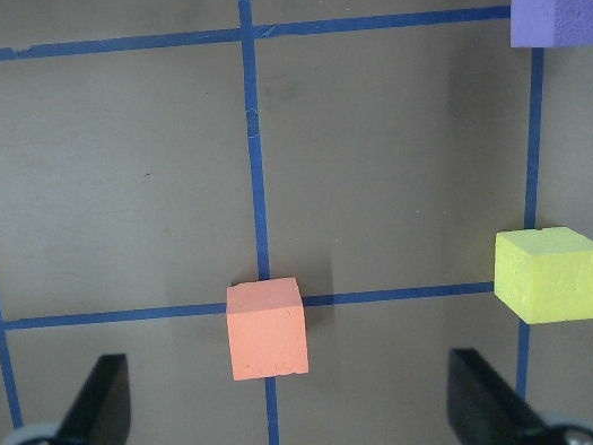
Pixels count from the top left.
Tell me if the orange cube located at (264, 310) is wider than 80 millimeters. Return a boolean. false
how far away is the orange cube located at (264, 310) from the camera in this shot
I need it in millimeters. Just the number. 413
